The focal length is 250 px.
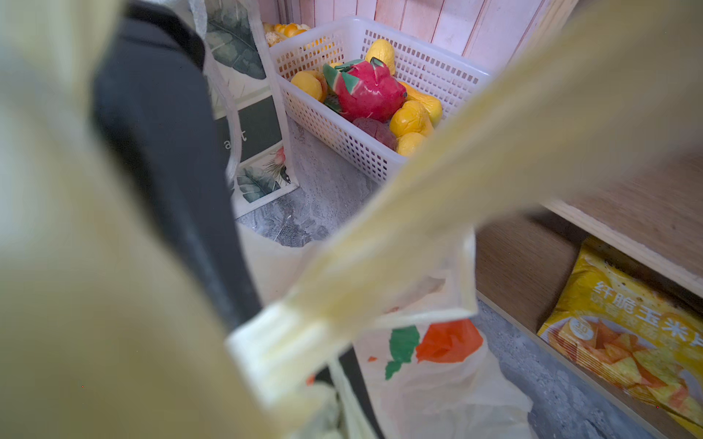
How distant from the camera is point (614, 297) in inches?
10.42

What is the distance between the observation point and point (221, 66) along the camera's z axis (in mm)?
244

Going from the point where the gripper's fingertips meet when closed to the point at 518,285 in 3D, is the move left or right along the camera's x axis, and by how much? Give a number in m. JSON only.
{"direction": "right", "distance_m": 0.222}

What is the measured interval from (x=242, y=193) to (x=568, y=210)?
359 millimetres

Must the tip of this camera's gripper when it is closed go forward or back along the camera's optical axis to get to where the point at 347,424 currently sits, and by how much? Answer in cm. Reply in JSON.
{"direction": "back", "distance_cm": 3.4}

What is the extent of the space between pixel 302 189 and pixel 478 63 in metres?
0.373

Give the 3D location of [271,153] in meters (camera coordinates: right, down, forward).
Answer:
(-0.086, -0.080, 0.335)

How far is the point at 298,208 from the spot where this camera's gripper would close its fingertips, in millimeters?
297

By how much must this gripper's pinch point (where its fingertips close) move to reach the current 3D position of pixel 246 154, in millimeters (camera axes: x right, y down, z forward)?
(-110, -122, 216)

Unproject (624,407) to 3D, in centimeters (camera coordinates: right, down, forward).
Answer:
(27.7, 17.1, 23.5)

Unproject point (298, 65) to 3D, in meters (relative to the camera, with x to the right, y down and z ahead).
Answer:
(-0.069, -0.271, 0.472)

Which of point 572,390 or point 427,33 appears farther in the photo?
point 427,33

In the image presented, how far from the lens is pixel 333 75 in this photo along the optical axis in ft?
1.411

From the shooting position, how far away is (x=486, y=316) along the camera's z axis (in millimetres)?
295

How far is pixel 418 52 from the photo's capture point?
1.488 feet

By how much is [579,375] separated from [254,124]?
1.419 ft

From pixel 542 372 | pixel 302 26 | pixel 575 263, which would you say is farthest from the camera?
pixel 302 26

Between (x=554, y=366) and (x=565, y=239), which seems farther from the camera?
(x=565, y=239)

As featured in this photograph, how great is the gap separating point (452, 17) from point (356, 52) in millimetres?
193

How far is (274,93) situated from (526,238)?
0.366m

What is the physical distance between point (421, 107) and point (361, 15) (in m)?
0.288

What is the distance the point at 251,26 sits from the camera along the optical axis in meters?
0.236

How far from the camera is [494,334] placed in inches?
11.20

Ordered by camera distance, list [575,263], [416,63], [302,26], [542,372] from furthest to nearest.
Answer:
[302,26]
[416,63]
[575,263]
[542,372]

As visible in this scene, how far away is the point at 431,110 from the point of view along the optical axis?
434 mm

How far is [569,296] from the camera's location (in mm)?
268

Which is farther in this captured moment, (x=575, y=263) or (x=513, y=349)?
(x=575, y=263)
